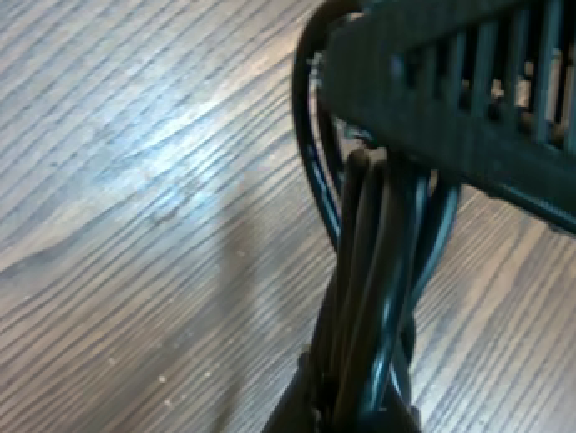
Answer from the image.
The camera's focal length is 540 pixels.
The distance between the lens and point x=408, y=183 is 9.1 centimeters.
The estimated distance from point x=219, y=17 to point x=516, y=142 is 21.8 centimeters.
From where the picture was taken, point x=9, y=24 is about 24.5 centimeters away.
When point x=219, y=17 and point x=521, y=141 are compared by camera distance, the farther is point x=219, y=17.
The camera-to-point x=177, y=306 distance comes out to 25.1 centimeters.
